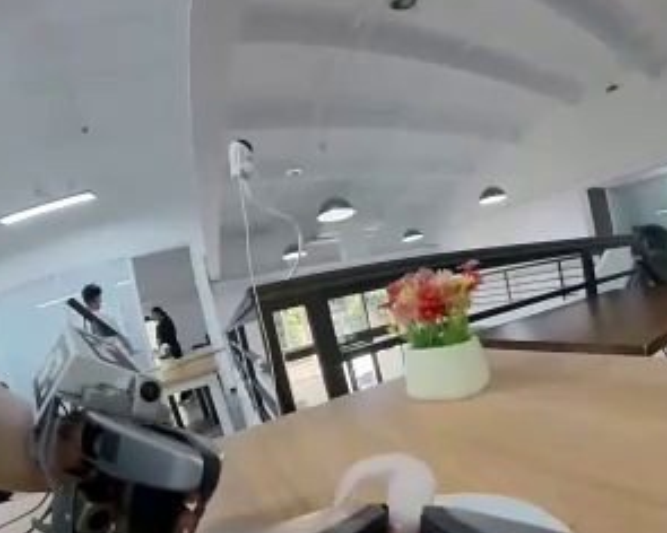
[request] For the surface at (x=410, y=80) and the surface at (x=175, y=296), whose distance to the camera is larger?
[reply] the surface at (x=175, y=296)
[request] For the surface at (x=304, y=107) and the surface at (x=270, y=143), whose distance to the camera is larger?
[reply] the surface at (x=270, y=143)
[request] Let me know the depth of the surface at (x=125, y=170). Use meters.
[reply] ~4.48 m
